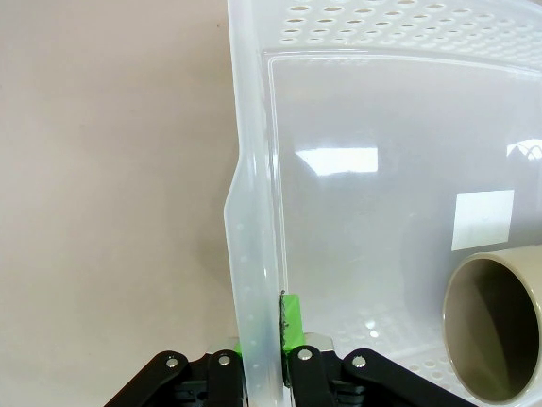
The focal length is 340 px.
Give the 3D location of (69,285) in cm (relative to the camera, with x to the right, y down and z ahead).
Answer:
(-14.7, 5.9, 21.5)

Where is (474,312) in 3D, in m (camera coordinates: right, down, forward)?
(0.138, 0.072, 0.195)

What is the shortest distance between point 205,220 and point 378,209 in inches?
3.95

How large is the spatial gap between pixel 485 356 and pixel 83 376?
31.3cm

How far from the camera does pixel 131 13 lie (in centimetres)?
16.8

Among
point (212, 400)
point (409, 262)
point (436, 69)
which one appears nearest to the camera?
point (212, 400)

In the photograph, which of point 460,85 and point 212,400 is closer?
point 212,400

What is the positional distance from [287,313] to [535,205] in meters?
0.196

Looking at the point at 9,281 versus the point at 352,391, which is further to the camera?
the point at 9,281

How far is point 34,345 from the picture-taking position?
233 mm

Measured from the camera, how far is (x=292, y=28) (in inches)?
5.06

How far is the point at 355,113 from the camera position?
0.568ft

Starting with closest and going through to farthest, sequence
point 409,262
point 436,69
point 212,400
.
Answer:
point 212,400 < point 436,69 < point 409,262

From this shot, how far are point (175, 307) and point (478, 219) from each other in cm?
20.8

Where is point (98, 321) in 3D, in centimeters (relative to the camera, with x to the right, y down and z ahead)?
(-12.8, 8.8, 22.2)

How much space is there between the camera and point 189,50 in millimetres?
174

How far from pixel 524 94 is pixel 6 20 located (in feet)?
1.170

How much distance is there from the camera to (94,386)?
0.792 feet

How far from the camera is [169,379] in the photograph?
0.296ft

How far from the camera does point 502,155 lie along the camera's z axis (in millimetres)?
180

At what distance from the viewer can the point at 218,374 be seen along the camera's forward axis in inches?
3.71

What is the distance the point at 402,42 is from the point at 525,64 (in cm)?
9.1
